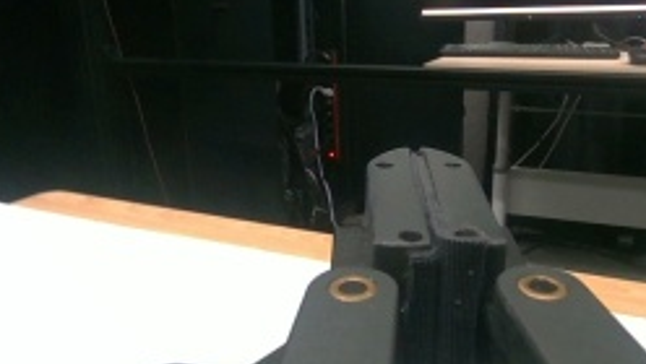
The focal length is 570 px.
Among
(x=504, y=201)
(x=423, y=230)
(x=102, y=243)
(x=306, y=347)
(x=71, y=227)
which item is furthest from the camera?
(x=504, y=201)

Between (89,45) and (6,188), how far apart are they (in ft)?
1.19

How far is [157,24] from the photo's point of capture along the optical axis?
4.980 feet

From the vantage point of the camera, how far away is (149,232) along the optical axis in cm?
55.8

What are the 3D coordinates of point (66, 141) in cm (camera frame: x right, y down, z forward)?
(-60.2, -9.6, 135.8)

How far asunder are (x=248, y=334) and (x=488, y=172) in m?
1.83

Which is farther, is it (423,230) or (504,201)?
(504,201)

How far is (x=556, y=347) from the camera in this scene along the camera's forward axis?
0.196 feet

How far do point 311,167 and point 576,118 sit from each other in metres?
1.00

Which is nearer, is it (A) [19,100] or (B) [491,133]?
(A) [19,100]

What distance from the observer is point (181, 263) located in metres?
0.49

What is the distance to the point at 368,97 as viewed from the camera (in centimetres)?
226.7

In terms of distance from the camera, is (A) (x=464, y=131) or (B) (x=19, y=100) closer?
(B) (x=19, y=100)

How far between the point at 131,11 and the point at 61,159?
0.44 metres

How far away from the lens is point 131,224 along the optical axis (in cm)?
62.3

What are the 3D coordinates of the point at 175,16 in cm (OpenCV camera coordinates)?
(-40.3, -45.6, 156.1)

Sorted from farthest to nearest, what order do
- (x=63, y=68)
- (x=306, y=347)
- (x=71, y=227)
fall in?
(x=63, y=68), (x=71, y=227), (x=306, y=347)

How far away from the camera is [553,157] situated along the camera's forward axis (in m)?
2.07

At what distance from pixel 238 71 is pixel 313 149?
88.2 centimetres

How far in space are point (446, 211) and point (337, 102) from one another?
7.437 feet

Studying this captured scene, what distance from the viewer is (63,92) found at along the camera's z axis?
1.34 meters

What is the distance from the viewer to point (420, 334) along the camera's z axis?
0.08 m

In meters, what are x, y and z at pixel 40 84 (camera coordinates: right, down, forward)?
(-0.625, -0.218, 1.276)
